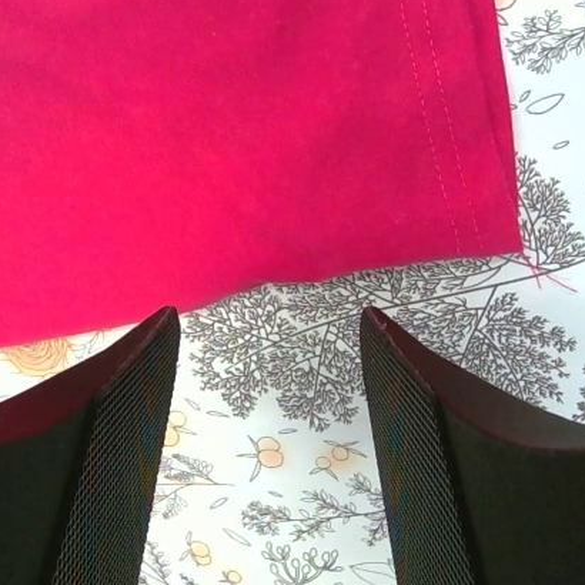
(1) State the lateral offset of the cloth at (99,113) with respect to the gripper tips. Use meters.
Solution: Left by 0.066 meters.
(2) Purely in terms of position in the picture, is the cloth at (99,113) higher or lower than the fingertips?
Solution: Higher.
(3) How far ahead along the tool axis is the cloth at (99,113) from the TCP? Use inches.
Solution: Around 3.8 inches.
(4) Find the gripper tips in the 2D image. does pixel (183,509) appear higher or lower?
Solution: Lower.
